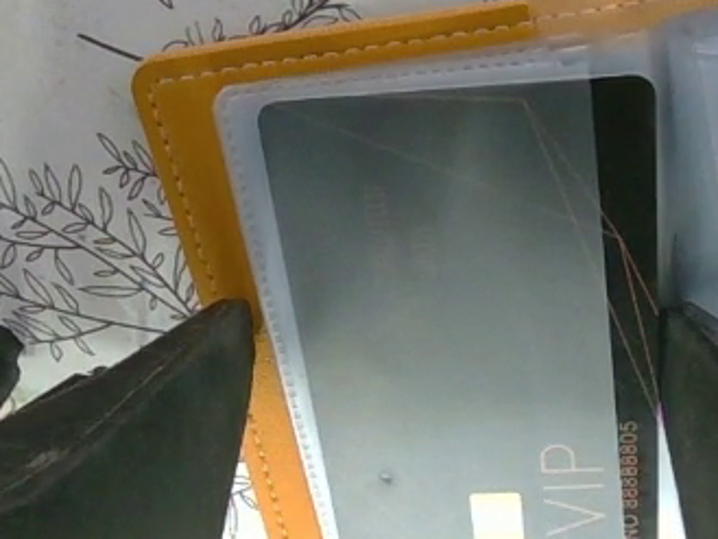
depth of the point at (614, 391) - 143 millimetres
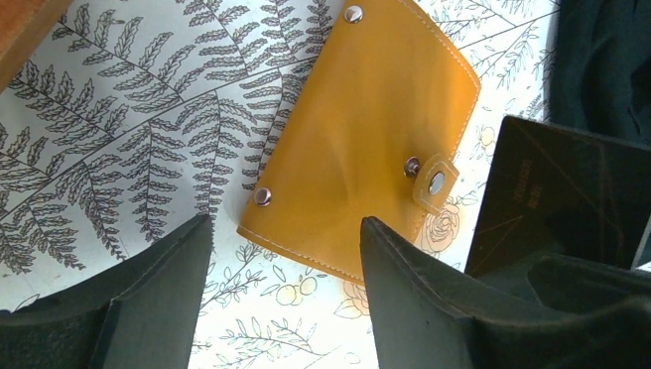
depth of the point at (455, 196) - 219 millimetres
